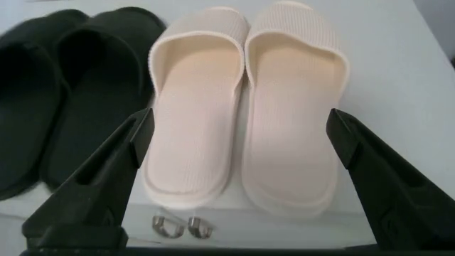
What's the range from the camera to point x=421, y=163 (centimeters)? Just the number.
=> 22.2
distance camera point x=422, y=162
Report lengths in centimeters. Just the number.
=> 22.2
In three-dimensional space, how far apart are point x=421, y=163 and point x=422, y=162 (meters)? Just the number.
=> 0.002
